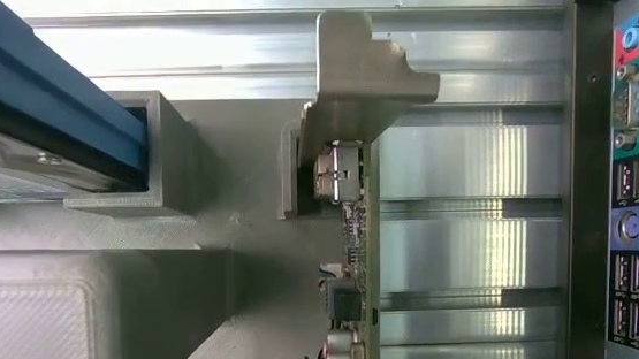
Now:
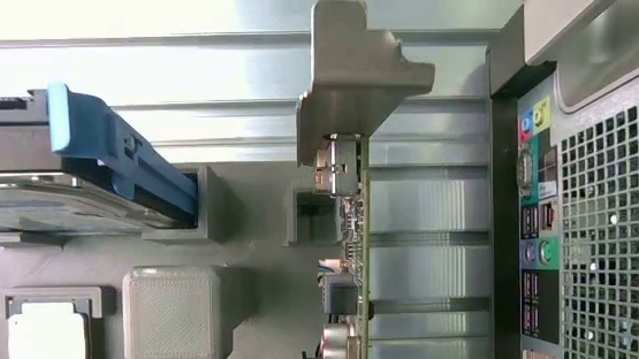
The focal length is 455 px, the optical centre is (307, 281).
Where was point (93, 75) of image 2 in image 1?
out of view
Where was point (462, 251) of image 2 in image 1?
[522, 225]
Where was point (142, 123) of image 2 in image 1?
[78, 46]
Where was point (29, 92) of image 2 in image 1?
out of view
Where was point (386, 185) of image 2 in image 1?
[420, 134]
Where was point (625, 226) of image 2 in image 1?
out of view
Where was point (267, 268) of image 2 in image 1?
[255, 249]
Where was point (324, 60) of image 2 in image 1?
moved
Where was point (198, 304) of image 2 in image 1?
[60, 345]
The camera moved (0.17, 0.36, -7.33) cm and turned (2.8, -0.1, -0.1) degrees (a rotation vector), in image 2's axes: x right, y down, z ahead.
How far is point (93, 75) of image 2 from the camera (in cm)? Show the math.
Match in image 1: out of view, so can't triangulate
Depth by eye ≈ 26.7 cm
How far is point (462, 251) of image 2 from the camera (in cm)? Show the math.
Match in image 1: (522, 225)
Lens distortion: small
Without the rotation = (522, 225) rotated by (-2.8, 0.1, 0.1) degrees = (522, 248)
Disparity in x = 522 - 462 = 60 px
Pixels from centre = 522 - 307 = 215 px
Depth = (focal length × move right - pixels from centre × move ahead) / disparity = (455 × 0.17 - 215 × (-7.33)) / 60 = (77.35 - (-1575.95)) / 60 = 1653.3 / 60 = 27.6 cm
